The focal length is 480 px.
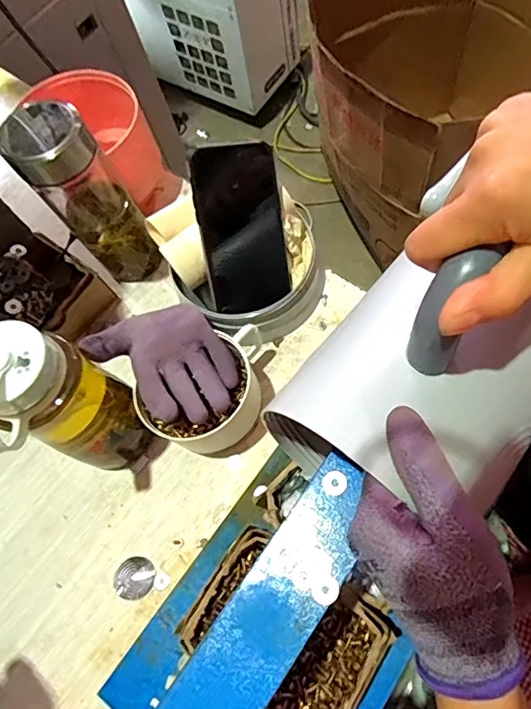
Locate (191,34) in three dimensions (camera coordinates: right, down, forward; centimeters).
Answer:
(-20.2, -91.3, 142.6)

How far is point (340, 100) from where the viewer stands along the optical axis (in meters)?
0.917

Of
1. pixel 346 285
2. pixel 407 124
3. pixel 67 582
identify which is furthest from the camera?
pixel 407 124

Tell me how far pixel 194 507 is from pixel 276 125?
4.707 ft

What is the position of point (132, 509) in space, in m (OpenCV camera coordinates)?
(-0.128, 0.154, 0.495)

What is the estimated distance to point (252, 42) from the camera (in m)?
1.501

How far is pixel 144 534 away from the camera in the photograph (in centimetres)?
48.2

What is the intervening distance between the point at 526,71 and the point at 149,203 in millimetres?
1121

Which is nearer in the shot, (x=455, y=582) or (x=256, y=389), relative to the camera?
(x=455, y=582)

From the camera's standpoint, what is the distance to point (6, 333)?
0.375 m

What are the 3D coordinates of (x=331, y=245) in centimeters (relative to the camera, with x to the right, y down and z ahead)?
(19.7, -30.9, 137.1)

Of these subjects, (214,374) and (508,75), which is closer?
(214,374)

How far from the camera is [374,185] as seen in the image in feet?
3.269

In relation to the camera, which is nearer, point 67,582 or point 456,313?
point 456,313

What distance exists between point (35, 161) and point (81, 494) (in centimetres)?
31.5

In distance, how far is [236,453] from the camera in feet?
1.629

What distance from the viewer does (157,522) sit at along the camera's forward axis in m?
0.483

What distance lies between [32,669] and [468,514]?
43.6cm

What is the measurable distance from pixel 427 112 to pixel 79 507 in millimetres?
1465

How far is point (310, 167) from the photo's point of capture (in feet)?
4.958

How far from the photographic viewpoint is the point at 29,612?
0.474m

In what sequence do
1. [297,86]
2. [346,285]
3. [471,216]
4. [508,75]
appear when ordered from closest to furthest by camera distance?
[471,216], [346,285], [508,75], [297,86]

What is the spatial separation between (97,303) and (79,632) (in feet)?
1.071
